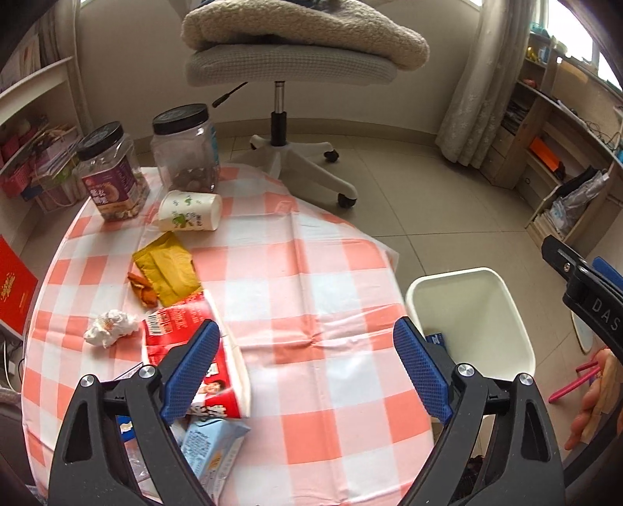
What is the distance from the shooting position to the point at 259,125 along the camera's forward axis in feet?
3.565

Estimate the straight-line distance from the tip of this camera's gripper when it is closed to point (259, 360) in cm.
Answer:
14.1

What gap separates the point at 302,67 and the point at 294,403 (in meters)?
0.502

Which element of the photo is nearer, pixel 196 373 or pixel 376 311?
pixel 196 373

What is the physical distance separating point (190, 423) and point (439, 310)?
1.388ft

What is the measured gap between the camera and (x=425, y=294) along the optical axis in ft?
1.109

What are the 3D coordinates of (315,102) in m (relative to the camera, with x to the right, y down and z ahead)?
(0.045, -0.789, 1.034)

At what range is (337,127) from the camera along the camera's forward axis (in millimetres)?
1153

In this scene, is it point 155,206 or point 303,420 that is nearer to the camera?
point 303,420

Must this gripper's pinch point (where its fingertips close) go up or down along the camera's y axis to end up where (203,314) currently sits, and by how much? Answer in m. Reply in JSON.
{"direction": "down", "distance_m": 0.024}

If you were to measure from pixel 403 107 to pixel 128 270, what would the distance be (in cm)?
141.9

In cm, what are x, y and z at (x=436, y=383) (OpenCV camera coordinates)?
(4.5, 4.4, 6.6)

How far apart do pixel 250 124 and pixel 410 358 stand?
126.8cm

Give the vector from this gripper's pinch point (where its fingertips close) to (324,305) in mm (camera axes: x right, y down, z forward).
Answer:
(22, 22, 153)

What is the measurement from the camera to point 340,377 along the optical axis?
23.2cm

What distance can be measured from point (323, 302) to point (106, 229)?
0.412 metres

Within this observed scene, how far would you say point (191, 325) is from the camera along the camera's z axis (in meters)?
0.217

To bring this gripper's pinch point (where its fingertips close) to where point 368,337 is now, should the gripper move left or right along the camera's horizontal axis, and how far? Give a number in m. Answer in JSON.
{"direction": "right", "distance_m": 0.073}

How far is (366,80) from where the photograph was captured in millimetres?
400

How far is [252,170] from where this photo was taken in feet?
1.515

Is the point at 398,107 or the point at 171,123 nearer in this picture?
the point at 171,123

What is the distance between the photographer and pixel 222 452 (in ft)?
0.483

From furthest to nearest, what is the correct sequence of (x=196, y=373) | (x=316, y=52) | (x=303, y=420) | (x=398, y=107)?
(x=398, y=107) → (x=316, y=52) → (x=303, y=420) → (x=196, y=373)

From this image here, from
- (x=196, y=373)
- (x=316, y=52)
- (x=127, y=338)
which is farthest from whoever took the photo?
(x=316, y=52)

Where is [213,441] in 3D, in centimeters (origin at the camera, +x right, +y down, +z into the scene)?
(-7.4, 14.5, 13.8)

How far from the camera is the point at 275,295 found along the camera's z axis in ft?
0.946

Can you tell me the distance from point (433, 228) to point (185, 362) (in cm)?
88.5
